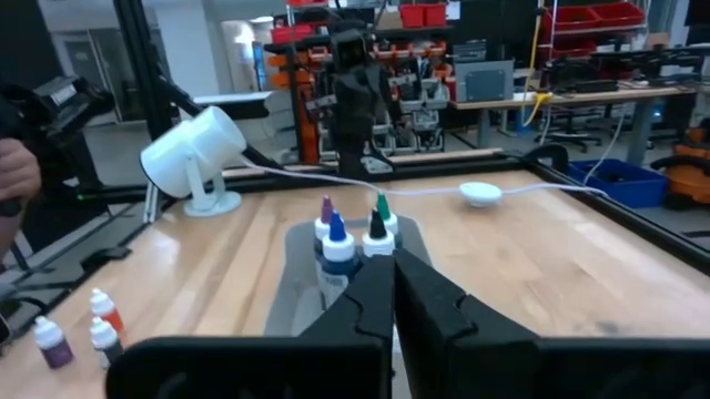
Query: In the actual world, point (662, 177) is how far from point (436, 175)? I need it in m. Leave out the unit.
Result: 2.27
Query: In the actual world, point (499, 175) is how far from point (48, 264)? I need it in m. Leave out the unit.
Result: 2.66
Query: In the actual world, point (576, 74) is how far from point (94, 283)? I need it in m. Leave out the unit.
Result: 2.96
